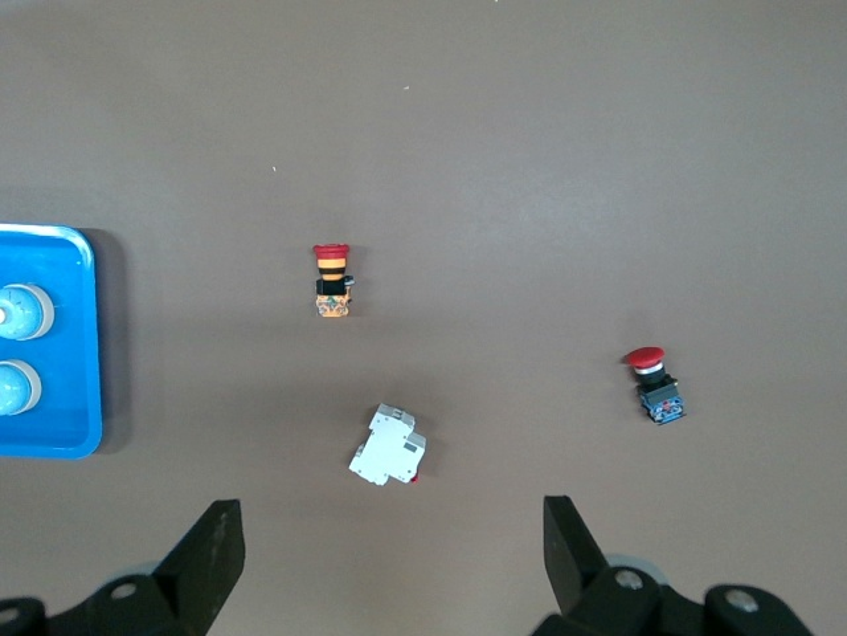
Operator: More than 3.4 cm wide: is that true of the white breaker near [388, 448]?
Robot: Yes.
